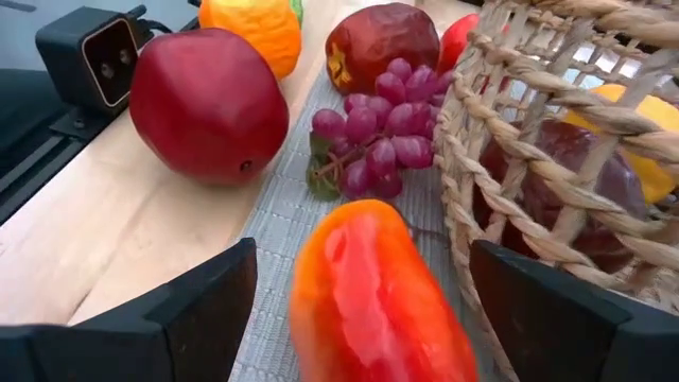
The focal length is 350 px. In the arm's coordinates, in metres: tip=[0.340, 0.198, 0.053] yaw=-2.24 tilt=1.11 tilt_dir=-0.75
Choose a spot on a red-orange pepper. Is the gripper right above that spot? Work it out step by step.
Red-orange pepper: at (376, 328)
Spot straight below the gripper: (360, 272)
Error right in the picture ~ 0.005 m
Error up in the picture ~ -0.019 m
Picture right, in the arm's axes = (cos(yaw), sin(yaw)) = (cos(-2.24), sin(-2.24)) = (-0.620, -0.784)
Picture up, in the arm's axes = (-sin(yaw), cos(yaw)) = (0.784, -0.620)
Move = error right * picture right + error up * picture up = 0.005 * (-0.620, -0.784) + (-0.019) * (0.784, -0.620) = (-0.018, 0.008) m
Target = tip + move = (0.340, 0.198) + (-0.018, 0.008) = (0.322, 0.206) m
Distance to move = sqrt((-0.018)**2 + 0.008**2) = 0.01970 m
Lined up (within 0.02 m)? 0.01970 < 0.02, so yes
